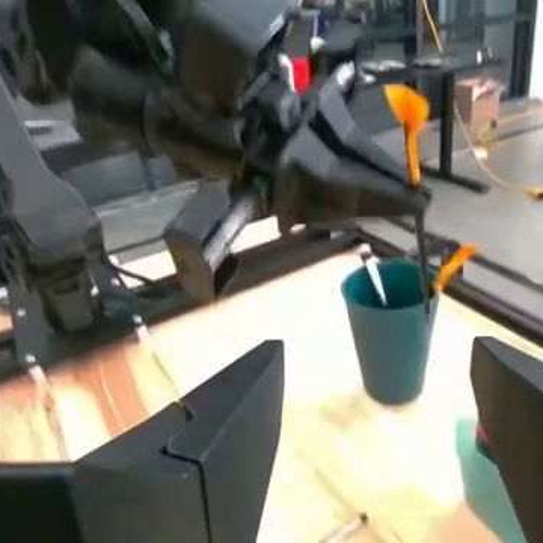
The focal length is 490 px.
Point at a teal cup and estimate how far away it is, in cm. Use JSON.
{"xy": [388, 329], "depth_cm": 37.7}
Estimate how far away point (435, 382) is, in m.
0.450
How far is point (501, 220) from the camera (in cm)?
275.3
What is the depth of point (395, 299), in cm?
43.8
